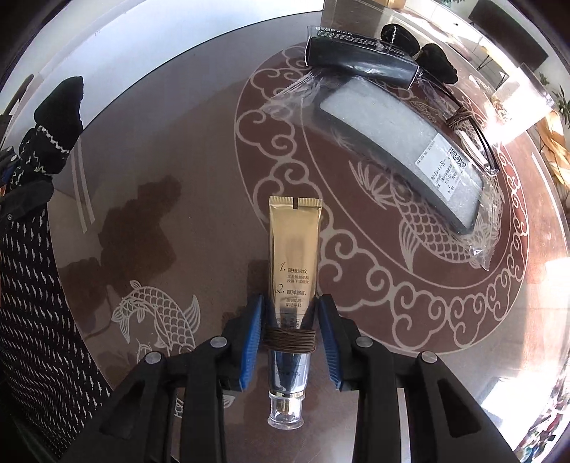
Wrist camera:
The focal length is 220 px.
pixel of the gold tube - (292, 256)
